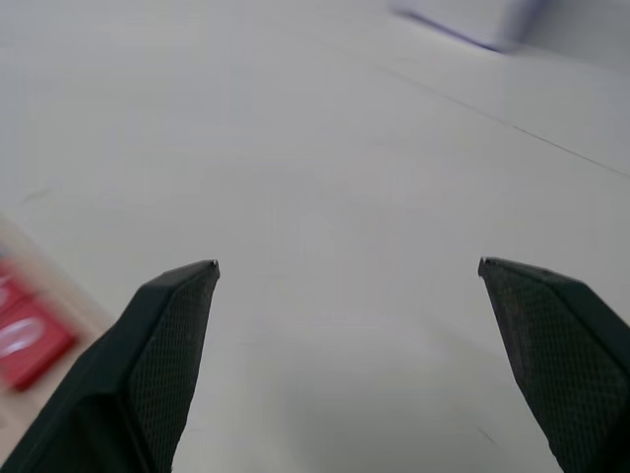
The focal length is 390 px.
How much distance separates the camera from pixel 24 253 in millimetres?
203

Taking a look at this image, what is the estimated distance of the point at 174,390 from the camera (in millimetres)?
72

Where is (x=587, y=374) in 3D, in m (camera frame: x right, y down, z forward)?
(0.046, 0.023, 0.064)

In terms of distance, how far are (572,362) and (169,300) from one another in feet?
0.239

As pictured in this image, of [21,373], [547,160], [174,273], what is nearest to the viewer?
[174,273]

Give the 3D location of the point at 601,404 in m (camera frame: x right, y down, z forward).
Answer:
(0.046, 0.027, 0.061)

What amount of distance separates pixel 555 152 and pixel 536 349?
24.3cm

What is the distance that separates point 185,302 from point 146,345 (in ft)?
0.055

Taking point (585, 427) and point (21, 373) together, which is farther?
point (21, 373)

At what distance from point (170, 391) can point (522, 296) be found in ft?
0.243

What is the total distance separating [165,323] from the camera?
69 mm

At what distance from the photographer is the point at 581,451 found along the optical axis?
6.5 cm

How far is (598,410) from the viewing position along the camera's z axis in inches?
2.42

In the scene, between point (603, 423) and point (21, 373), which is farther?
point (21, 373)

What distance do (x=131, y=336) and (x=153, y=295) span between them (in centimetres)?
1.1

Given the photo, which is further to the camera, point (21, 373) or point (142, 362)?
point (21, 373)

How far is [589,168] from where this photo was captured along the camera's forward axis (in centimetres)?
26.0

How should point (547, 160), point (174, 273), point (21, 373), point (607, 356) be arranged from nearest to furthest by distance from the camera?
point (607, 356) < point (174, 273) < point (21, 373) < point (547, 160)

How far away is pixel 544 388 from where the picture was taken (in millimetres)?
75

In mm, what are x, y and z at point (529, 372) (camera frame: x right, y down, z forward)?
(46, 29, 81)

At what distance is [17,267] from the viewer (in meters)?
0.199

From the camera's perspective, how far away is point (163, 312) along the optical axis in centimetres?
6.9
